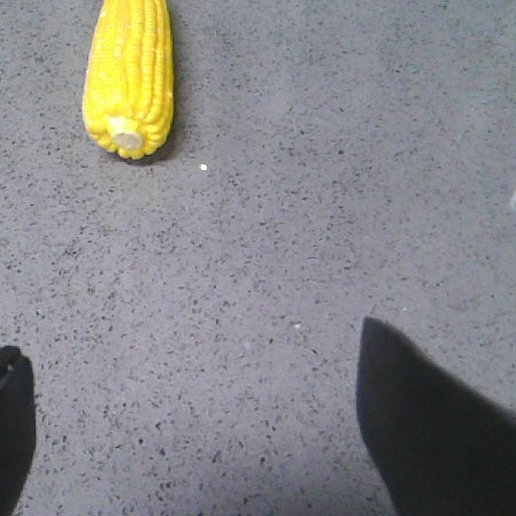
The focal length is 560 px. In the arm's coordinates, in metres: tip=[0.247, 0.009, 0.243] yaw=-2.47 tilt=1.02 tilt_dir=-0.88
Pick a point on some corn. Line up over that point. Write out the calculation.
Corn: at (129, 83)
Where the gripper would land: below the picture
Offset right in the picture ≈ -0.038 m
Offset up in the picture ≈ 0.206 m
Picture right, in the arm's axes = (cos(yaw), sin(yaw)) = (cos(-2.47), sin(-2.47)) = (-0.783, -0.622)
Picture up, in the arm's axes = (-sin(yaw), cos(yaw)) = (0.622, -0.783)
Move = offset right × picture right + offset up × picture up = -0.038 × (-0.783, -0.622) + 0.206 × (0.622, -0.783) = (0.158, -0.138) m
Goal = tip + move = (0.247, 0.009) + (0.158, -0.138) = (0.405, -0.129) m
Length of the move = √(0.158² + (-0.138)²) = 0.210 m
Lined up before the move (within 0.02 m)? 0.210 ≥ 0.02, so no
